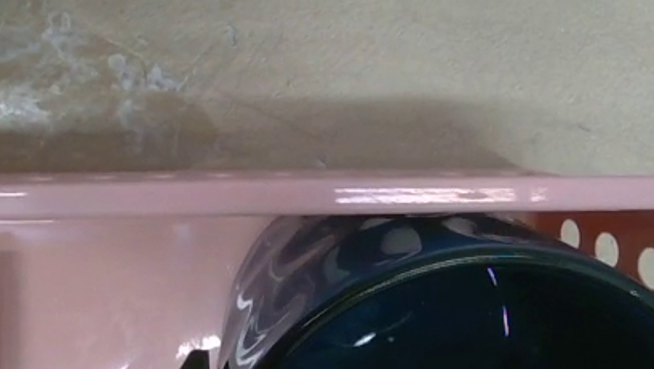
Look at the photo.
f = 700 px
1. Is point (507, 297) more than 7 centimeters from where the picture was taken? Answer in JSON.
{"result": true}
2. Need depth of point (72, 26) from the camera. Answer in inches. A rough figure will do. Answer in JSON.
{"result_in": 7}
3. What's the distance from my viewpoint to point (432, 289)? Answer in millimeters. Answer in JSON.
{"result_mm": 179}
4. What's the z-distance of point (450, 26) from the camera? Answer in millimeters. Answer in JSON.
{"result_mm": 195}
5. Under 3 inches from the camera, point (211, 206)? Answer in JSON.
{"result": false}
